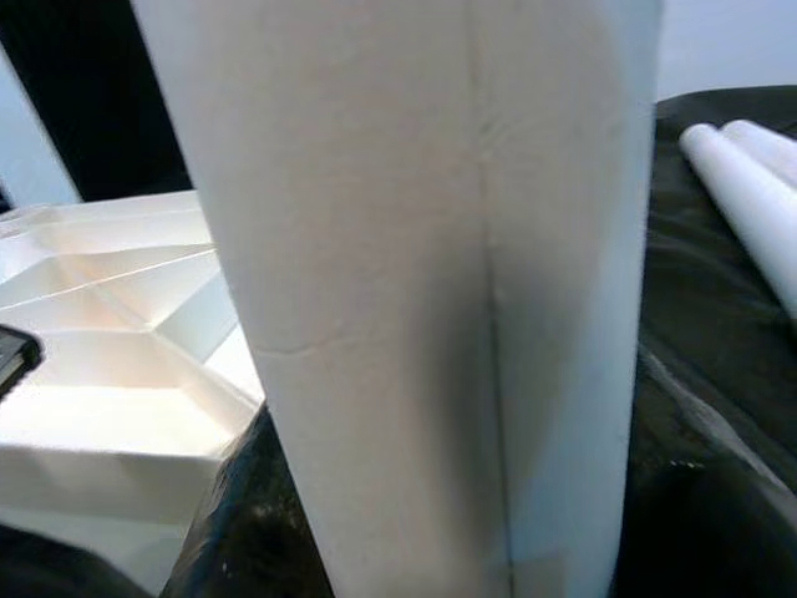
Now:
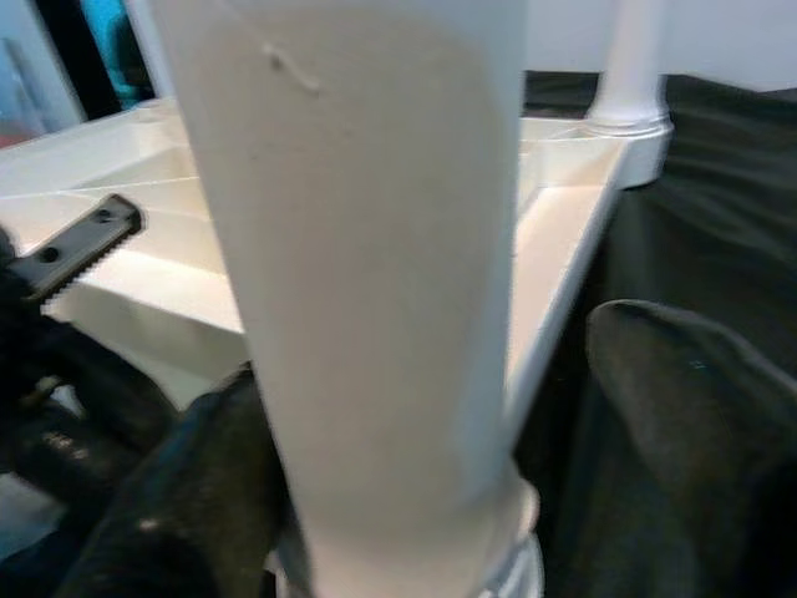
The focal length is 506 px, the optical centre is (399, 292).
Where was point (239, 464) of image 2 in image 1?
out of view
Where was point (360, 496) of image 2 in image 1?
out of view
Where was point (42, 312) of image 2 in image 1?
out of view
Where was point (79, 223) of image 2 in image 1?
out of view
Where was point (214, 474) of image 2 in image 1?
out of view
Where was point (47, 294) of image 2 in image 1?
out of view
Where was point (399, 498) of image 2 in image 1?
out of view
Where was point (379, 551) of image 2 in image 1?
out of view
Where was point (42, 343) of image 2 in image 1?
out of view
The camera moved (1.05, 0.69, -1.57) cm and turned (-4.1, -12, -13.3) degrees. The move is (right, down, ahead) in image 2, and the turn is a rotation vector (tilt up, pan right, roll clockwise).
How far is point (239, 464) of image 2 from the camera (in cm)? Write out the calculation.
Same point in image 1: out of view, so can't triangulate
Depth by eye ≈ 6.5 cm
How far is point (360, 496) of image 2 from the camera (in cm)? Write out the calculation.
Same point in image 1: out of view, so can't triangulate
Depth by eye ≈ 6.6 cm
